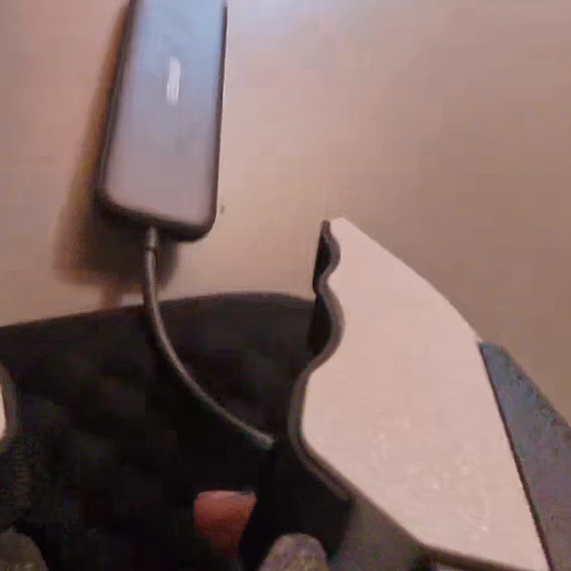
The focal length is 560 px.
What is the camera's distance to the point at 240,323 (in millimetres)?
176

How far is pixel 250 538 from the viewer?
5.63 inches

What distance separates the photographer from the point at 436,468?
0.08 metres

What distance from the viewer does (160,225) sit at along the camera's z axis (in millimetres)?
166

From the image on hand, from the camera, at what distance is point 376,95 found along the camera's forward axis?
25.8cm

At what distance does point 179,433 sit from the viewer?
0.15 m

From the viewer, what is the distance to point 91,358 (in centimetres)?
14.7

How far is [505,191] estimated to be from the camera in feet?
0.90

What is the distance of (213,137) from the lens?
0.19 m
